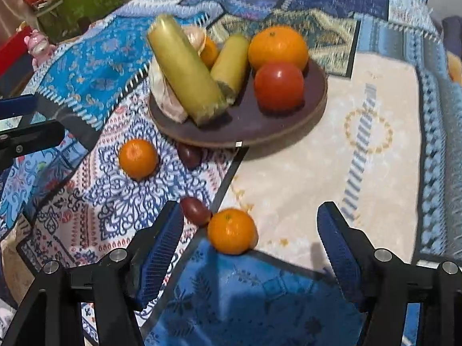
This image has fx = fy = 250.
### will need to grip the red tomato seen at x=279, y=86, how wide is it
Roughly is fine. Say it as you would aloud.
Five centimetres

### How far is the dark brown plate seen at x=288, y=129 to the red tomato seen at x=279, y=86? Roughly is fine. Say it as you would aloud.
Four centimetres

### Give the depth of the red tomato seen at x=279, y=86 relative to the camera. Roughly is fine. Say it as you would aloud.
Twenty-one centimetres

